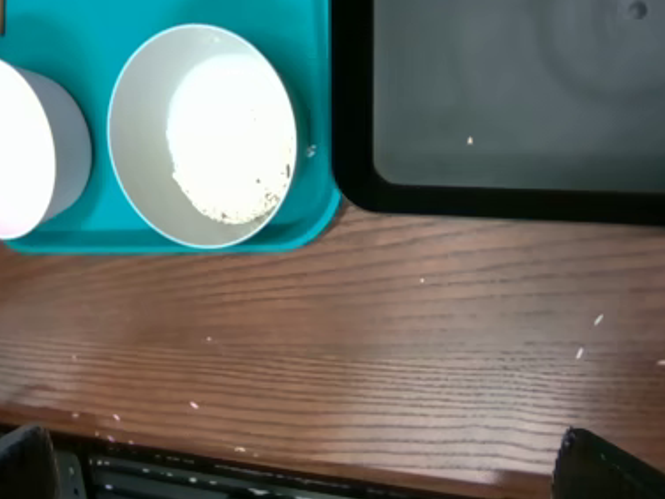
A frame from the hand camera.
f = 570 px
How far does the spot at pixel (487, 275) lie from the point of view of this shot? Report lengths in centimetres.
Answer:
The depth is 31.7 centimetres.
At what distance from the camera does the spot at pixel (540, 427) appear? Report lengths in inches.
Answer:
About 12.8 inches from the camera.
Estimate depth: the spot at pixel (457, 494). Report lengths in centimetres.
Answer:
It's roughly 35.4 centimetres from the lens.
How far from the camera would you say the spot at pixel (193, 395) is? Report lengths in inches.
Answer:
Somewhere near 16.2 inches.
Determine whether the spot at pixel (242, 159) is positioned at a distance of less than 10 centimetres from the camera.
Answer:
No
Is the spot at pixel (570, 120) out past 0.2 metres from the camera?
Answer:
Yes
